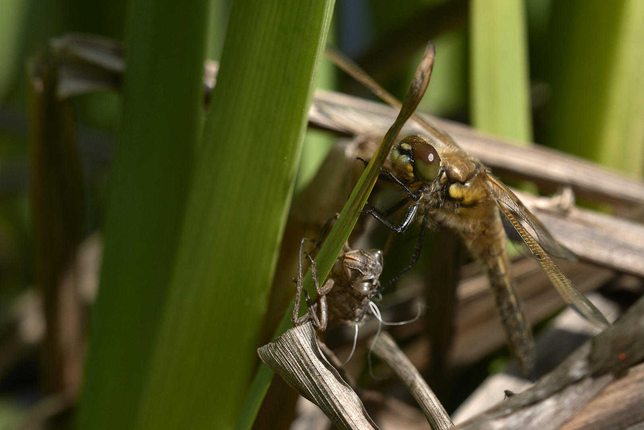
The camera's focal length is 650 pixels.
the dragonfly at x=469, y=216 depth (from camera)	8.1 cm
